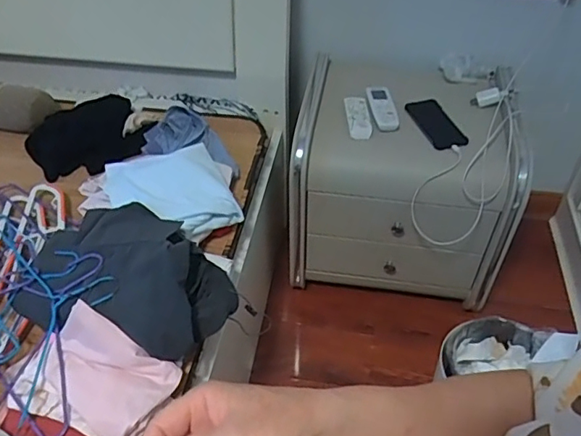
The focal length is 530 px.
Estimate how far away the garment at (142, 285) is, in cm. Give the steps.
Endpoints: (44, 242), (218, 330)
Physical size ≈ 30.0 cm
Size in the image = √((218 − 44)² + (330 − 242)²) = 195 px
Distance = focal length × physical size / size in the image = 530 × 30.0 / 195 = 81.5 cm
